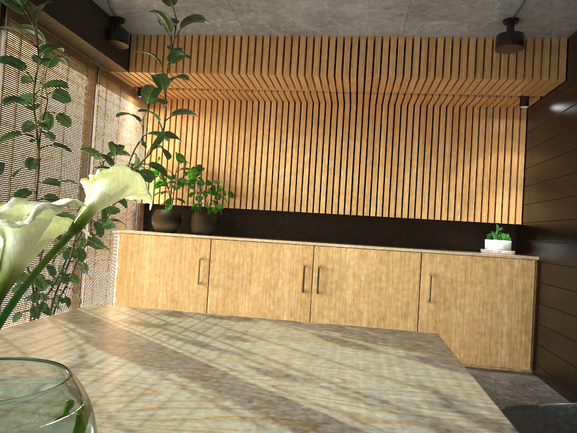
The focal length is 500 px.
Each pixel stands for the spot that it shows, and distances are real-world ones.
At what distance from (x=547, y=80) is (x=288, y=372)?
475 centimetres

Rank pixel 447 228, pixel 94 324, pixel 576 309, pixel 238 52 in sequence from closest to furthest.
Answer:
pixel 94 324 → pixel 576 309 → pixel 238 52 → pixel 447 228

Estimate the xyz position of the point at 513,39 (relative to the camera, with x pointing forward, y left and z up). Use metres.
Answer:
(4.57, -2.06, 1.62)

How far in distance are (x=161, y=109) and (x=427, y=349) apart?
18.2 feet

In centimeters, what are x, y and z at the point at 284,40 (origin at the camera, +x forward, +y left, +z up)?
(544, 5, 192)

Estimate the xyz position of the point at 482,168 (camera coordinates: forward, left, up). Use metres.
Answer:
(6.18, -2.39, 0.60)

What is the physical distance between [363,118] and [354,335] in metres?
4.71

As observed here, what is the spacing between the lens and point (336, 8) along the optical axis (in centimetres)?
469

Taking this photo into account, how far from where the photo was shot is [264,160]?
21.5 ft

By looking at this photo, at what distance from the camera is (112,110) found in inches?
229

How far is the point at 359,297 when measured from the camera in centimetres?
572

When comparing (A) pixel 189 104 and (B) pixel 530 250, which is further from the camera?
(A) pixel 189 104

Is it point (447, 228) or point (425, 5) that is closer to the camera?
point (425, 5)

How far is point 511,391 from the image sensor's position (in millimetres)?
4735

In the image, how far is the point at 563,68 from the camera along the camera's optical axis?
16.5 ft

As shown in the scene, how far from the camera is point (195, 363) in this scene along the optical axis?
65.8 inches

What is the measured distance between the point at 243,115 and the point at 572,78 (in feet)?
12.4

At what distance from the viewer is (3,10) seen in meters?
4.03

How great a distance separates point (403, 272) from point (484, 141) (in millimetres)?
1989

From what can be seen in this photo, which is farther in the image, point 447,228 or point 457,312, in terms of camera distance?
point 447,228

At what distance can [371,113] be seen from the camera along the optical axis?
6384 mm

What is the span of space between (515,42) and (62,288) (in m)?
4.95

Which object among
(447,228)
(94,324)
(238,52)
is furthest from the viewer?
(447,228)
